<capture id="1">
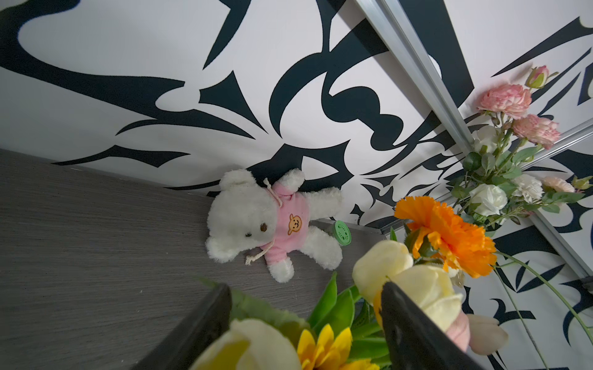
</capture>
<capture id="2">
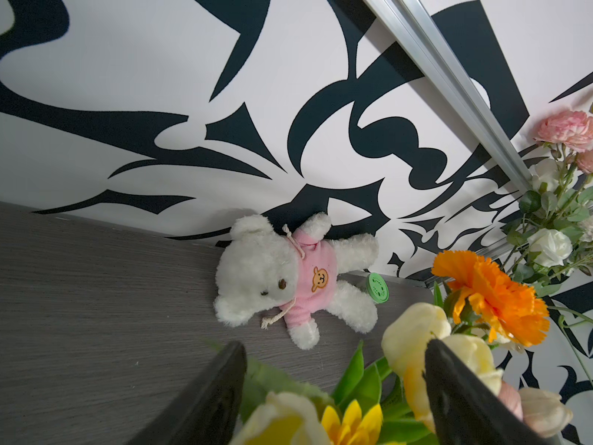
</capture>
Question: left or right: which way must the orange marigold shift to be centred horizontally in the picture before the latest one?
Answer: left

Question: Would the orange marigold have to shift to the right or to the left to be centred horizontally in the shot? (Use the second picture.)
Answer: left

